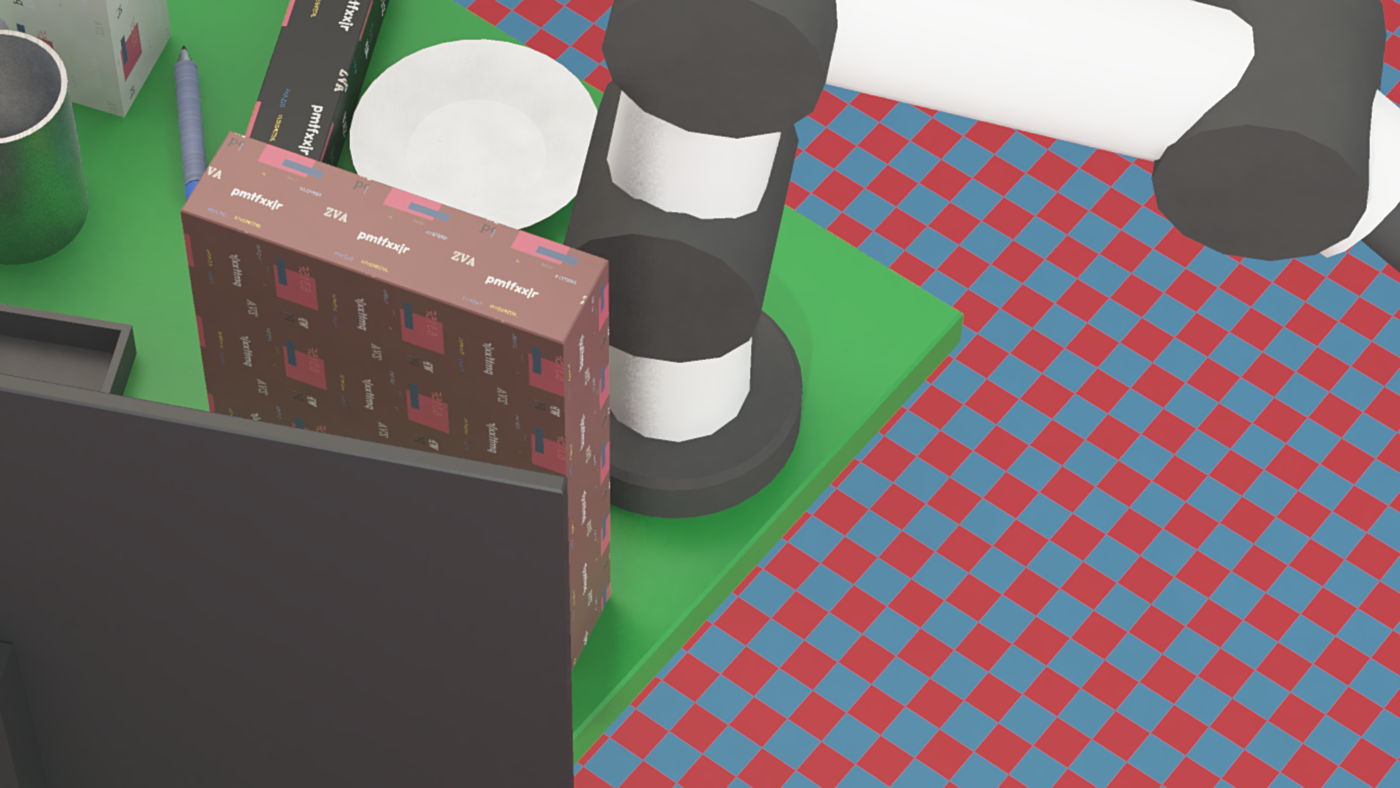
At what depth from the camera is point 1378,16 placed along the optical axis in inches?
79.09

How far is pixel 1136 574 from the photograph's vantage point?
3.19 metres

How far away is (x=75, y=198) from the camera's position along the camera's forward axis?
224.2 centimetres

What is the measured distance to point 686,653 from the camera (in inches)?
123.56

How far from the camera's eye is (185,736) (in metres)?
1.82

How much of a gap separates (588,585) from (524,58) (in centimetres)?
38.0

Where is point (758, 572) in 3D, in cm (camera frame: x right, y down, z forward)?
(4.6, 14.0, 318.2)

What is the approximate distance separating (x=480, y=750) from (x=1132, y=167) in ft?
5.72

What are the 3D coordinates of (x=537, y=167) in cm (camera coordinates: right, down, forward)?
(-9.2, -12.8, 229.0)

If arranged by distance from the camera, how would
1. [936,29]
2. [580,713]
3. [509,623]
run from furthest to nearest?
[580,713], [936,29], [509,623]

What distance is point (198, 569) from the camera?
1.70 meters

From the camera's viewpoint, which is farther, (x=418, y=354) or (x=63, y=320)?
(x=63, y=320)

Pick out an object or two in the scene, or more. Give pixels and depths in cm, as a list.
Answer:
- box (405, 330): 190.9 cm
- plate (477, 130): 230.5 cm

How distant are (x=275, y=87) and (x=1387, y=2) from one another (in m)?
1.52

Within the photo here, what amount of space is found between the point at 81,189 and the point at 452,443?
38.2cm

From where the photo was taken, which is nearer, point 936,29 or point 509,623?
point 509,623

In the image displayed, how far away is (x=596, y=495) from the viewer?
2.03 metres

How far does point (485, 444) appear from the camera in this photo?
1.96 m
